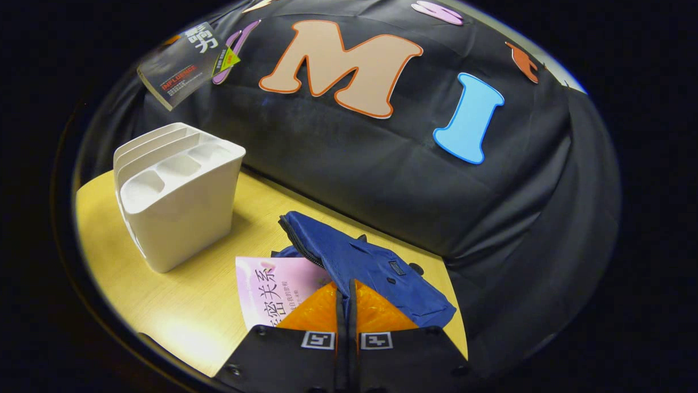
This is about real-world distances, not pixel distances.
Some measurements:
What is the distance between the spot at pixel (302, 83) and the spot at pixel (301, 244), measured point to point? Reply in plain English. The distance of the spot at pixel (302, 83) from the spot at pixel (301, 244) is about 47.8 cm.
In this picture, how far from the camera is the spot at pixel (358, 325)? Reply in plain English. The distance between the lens and the spot at pixel (358, 325) is 7.4 cm.
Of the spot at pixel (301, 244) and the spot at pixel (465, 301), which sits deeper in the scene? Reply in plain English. Comparing the spot at pixel (465, 301) and the spot at pixel (301, 244), the more distant object is the spot at pixel (465, 301).
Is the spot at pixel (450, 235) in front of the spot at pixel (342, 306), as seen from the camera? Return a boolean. false
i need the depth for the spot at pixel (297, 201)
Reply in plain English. The depth at the spot at pixel (297, 201) is 56.9 cm.
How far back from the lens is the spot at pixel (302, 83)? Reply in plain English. The z-distance from the camera to the spot at pixel (302, 83) is 39.6 cm.
